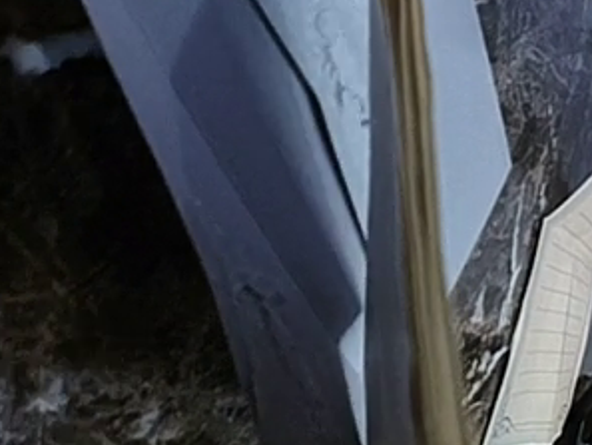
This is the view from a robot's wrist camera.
Roughly how far is the spot at pixel [489, 246] from the spot at pixel [122, 156] in the actual scene?
7.3 in
Tell me the distance from the viewpoint to the spot at pixel [122, 382].
5.0 in
Estimate the real-world distance between the spot at pixel [517, 262] and the spot at pixel [48, 100].
9.7 in
At what distance from the camera does the spot at pixel [48, 100] appear?
4.0 in
Distance from the spot at pixel [88, 238] to the spot at pixel [20, 386]?
1.1 in
Does the spot at pixel [20, 386] lie farther from the camera than the spot at pixel [517, 262]? Reply YES or NO.
NO
Tell me how far into the scene the spot at pixel [88, 238] sits, measured from the camera.
4.5 in
How much further from the lens than the spot at pixel [122, 156] is the spot at pixel [489, 246]?
5.9 in
